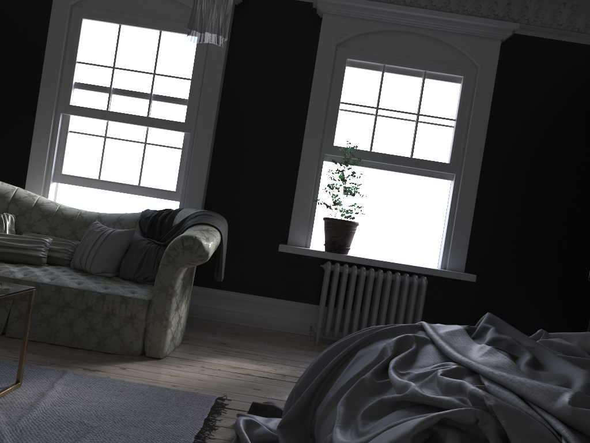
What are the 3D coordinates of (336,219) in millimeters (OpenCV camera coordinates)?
(413, -121, 5056)

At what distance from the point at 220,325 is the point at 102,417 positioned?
2.62 meters

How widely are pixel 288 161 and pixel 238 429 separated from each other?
3343mm

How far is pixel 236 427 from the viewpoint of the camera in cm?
255

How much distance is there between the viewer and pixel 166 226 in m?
4.56

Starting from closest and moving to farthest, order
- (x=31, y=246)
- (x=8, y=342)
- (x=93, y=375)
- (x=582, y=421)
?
(x=582, y=421) → (x=93, y=375) → (x=8, y=342) → (x=31, y=246)

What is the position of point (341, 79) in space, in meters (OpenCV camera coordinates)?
(0.48, -1.57, 5.27)

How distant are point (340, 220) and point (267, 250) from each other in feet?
2.89

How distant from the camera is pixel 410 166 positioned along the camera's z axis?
527 centimetres

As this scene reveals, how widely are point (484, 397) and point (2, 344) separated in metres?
3.34

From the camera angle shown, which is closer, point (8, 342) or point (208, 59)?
point (8, 342)

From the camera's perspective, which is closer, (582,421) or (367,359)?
(582,421)

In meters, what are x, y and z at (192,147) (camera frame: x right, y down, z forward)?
(-1.07, -0.88, 5.31)

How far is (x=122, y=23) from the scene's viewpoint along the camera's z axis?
5.29m

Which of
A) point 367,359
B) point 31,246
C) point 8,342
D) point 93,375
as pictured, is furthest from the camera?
point 31,246

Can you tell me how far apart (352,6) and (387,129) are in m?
1.28

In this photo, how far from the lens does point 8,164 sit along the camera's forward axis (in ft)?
17.8

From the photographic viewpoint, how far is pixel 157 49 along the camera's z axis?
209 inches

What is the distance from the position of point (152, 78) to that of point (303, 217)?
2128mm

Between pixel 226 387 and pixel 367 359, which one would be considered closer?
pixel 367 359

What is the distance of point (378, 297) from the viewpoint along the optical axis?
5.01 m

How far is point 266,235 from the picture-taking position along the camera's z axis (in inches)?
213

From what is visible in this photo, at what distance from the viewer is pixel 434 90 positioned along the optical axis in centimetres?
528
